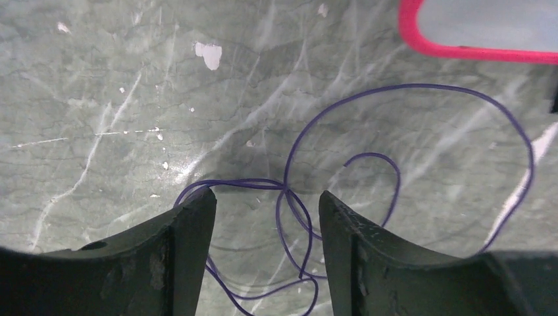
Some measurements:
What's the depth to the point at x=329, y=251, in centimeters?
11.6
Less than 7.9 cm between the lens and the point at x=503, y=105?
no
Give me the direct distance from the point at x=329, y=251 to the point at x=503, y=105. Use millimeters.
115
